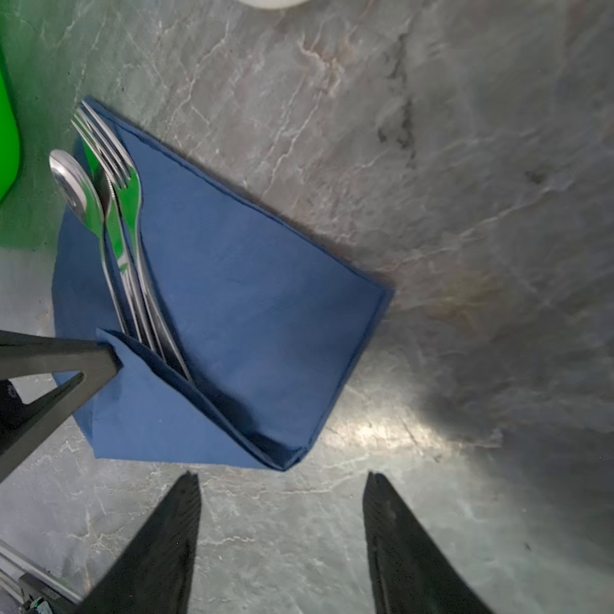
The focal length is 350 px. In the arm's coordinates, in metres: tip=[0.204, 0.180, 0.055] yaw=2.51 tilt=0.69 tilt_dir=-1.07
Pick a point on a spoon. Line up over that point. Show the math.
Spoon: at (72, 180)
Spot straight below the gripper: (347, 421)
Error right in the picture ≈ -0.165 m
Error up in the picture ≈ 0.091 m
Picture right, in the arm's axes = (cos(yaw), sin(yaw)) = (cos(2.51), sin(2.51)) = (-0.807, 0.590)
Picture up, in the arm's axes = (-sin(yaw), cos(yaw)) = (-0.590, -0.807)
Move = error right × picture right + error up × picture up = -0.165 × (-0.807, 0.590) + 0.091 × (-0.590, -0.807) = (0.079, -0.171) m
Goal = tip + move = (0.204, 0.180) + (0.079, -0.171) = (0.283, 0.009) m
Length of the move = √(0.079² + (-0.171)²) = 0.188 m
Lined up already (within 0.02 m)? 0.188 ≥ 0.02, so no
